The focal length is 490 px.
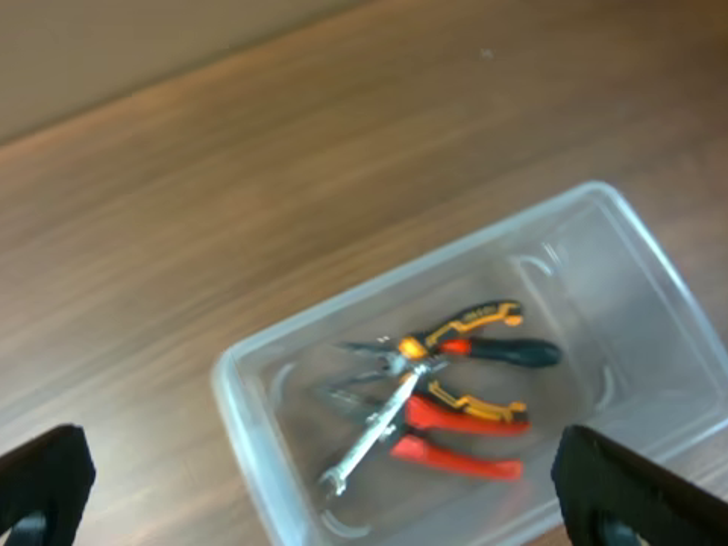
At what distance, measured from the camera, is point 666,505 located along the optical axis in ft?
0.23

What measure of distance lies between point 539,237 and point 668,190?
0.15 meters

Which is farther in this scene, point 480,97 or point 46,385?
point 480,97

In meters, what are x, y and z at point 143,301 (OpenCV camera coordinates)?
(-0.193, 0.024, 0.417)

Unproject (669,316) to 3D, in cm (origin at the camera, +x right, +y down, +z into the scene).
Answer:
(21.4, 3.0, 36.1)

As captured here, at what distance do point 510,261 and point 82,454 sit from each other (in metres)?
0.41

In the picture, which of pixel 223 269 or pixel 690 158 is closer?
pixel 223 269

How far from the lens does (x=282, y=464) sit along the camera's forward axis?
39.3 cm

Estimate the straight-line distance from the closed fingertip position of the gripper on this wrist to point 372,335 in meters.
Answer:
0.33

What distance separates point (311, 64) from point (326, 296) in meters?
0.24

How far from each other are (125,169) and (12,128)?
0.11m

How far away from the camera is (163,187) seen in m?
0.45

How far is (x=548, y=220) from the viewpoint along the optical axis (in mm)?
399

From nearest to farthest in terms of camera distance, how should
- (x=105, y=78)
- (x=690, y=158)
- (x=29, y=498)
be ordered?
(x=29, y=498), (x=105, y=78), (x=690, y=158)

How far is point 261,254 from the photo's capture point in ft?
1.43

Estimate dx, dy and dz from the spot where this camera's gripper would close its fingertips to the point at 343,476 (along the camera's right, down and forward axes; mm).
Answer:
(-9, 129, 297)

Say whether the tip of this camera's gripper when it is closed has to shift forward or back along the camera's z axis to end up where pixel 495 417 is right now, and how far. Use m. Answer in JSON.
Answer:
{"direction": "forward", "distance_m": 0.298}

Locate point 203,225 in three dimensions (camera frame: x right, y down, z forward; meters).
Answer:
(-0.146, -0.044, 0.439)

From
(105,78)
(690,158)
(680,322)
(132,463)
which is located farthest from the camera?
(690,158)

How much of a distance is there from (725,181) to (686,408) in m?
0.25

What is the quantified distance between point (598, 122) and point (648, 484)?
0.50 meters

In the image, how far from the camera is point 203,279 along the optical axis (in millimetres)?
426

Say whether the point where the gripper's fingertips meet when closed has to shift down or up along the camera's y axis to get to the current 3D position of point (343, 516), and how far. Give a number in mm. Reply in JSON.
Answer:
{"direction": "down", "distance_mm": 158}

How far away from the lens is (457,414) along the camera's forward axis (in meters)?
0.39

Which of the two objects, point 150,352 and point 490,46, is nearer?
point 150,352

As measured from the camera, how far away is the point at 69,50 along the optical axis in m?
0.39

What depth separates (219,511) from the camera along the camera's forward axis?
1.247 ft
